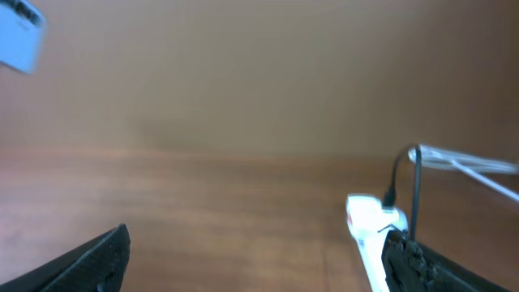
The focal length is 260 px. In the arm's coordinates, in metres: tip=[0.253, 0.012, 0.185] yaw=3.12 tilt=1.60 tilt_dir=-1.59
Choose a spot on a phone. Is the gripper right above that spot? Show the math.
Phone: at (29, 40)
Going straight down, the gripper lands: below the image
Gap right in the image ~ -0.271 m
Gap up in the image ~ 0.255 m
Image right, in the arm's axes = (cos(yaw), sin(yaw)) = (cos(3.12), sin(3.12)) = (-1.000, 0.022)
Image up, in the arm's axes = (-sin(yaw), cos(yaw)) = (-0.022, -1.000)
Move = gap right * image right + gap up * image up = -0.271 * (-1.000, 0.022) + 0.255 * (-0.022, -1.000) = (0.265, -0.261) m
Goal = tip + move = (0.253, 0.012) + (0.265, -0.261) = (0.518, -0.249) m
Length of the move = sqrt(0.265**2 + (-0.261)**2) = 0.372 m
Lined up (within 0.02 m)? 0.372 >= 0.02, so no
